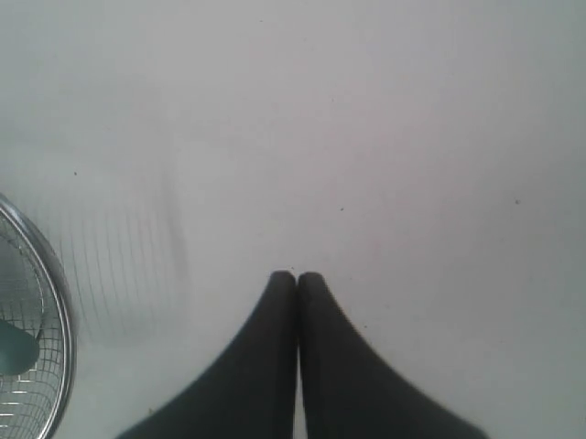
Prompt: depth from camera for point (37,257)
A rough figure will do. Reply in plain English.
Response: Around 22 centimetres.

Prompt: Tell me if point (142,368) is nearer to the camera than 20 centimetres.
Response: No

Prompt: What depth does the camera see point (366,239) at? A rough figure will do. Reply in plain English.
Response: 28 centimetres, roughly.

